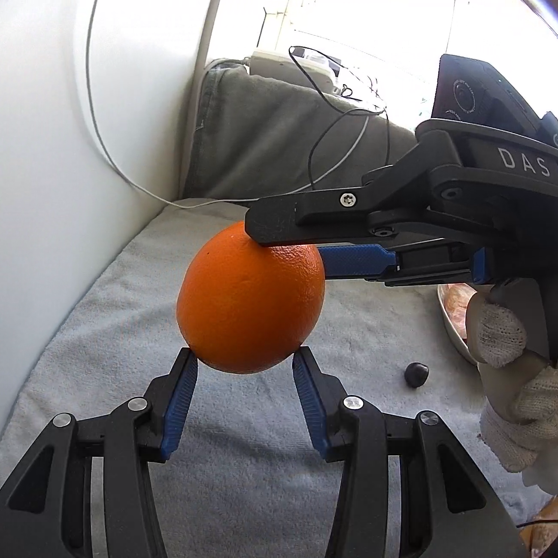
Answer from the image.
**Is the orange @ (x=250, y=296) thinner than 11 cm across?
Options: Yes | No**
Yes

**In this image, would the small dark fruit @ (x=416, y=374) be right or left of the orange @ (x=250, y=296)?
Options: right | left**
right

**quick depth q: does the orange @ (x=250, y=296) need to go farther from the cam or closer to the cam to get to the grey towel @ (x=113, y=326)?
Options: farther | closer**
farther

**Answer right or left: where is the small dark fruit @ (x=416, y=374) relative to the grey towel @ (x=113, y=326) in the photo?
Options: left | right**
right

